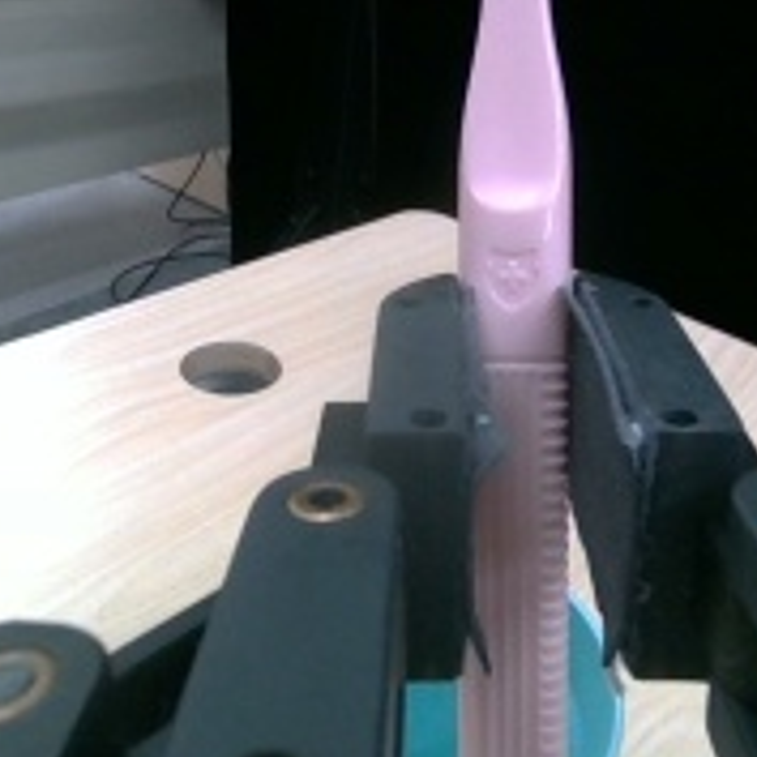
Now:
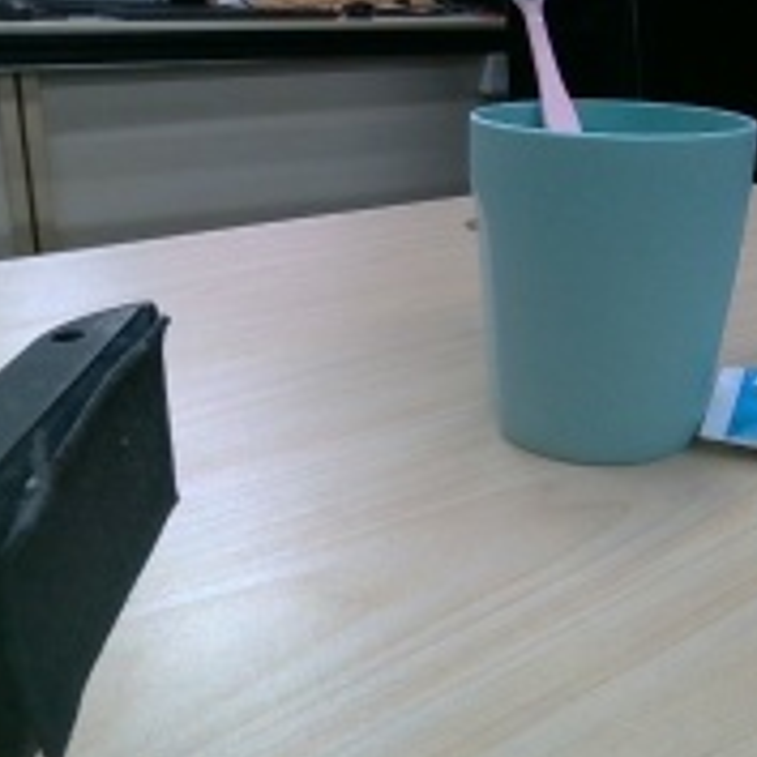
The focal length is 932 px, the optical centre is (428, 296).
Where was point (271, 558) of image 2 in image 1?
out of view
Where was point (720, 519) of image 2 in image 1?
out of view
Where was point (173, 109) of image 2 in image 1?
out of view
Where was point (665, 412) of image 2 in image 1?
out of view
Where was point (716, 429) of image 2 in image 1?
out of view
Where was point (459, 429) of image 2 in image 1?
out of view
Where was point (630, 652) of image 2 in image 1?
out of view
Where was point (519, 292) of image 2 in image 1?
out of view
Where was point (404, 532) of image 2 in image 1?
out of view
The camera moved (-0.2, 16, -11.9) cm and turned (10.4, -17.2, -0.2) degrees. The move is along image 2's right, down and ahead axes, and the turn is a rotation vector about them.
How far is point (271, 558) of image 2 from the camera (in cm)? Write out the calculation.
Same point in image 1: out of view, so can't triangulate
Depth ≈ 23.5 cm
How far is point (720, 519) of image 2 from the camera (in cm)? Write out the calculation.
Same point in image 1: out of view, so can't triangulate
Depth ≈ 25.4 cm
